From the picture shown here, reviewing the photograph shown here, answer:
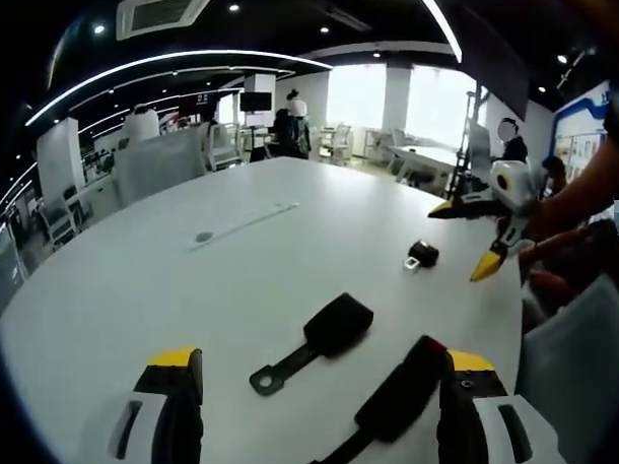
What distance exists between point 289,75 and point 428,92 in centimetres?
390.6

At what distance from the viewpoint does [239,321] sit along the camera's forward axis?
25.4 cm

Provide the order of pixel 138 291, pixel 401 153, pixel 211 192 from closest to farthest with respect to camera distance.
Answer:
pixel 138 291 → pixel 211 192 → pixel 401 153

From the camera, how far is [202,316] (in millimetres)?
256

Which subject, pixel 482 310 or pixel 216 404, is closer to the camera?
pixel 216 404

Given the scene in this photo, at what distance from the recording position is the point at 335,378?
0.623ft

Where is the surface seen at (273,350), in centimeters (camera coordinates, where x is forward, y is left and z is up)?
(22.0, 4.3, -13.7)

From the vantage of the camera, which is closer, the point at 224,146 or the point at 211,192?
the point at 211,192

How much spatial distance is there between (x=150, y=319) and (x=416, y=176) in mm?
2594

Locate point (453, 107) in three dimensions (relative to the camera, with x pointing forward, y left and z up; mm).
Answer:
(2993, -2754, 2536)

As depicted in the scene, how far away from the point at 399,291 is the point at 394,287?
1.1 cm

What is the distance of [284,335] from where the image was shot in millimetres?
239

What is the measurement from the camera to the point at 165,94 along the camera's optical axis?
14.511 ft

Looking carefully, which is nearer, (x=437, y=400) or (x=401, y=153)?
(x=437, y=400)

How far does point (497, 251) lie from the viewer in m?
0.226

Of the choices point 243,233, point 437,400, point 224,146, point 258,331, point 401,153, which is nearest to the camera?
point 437,400

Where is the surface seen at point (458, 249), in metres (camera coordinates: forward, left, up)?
(0.395, -0.330, -0.033)

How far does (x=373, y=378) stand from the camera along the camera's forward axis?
0.187 metres

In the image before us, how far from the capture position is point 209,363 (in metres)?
0.197

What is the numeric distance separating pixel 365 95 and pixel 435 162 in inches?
137.38

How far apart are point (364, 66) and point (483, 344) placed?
5486 mm

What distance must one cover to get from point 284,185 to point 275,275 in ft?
1.414

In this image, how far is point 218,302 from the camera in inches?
11.05
